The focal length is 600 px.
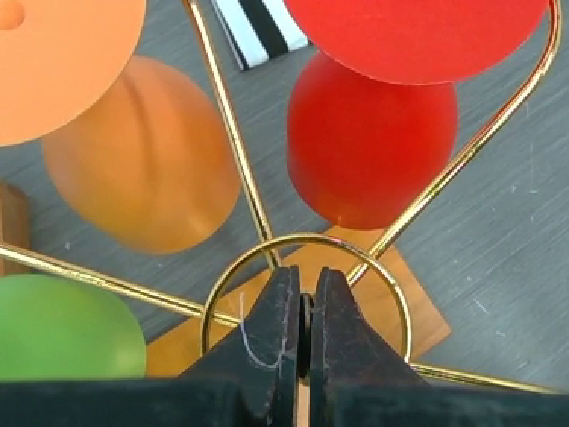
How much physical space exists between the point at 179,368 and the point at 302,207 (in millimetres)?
159

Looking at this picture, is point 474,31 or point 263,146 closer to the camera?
point 474,31

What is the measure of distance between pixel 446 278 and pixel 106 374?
0.316 meters

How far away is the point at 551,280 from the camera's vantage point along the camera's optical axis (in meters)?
0.482

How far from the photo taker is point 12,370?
0.669 feet

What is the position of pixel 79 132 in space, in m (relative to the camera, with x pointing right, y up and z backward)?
(-0.072, 0.028, -0.213)

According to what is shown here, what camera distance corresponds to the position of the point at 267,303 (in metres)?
0.115

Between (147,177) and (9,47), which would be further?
(147,177)

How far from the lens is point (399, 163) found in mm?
244

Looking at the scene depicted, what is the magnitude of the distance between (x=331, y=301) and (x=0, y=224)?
387 millimetres

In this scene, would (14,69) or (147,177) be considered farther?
(147,177)

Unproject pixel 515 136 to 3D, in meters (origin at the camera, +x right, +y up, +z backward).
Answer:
(0.201, 0.067, -0.507)

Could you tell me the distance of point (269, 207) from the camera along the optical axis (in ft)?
1.612

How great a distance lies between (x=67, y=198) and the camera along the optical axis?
25.6 cm

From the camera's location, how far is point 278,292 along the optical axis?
0.400 ft

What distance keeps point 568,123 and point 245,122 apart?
28.3cm

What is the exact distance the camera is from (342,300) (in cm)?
11.7

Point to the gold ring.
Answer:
[213,294]
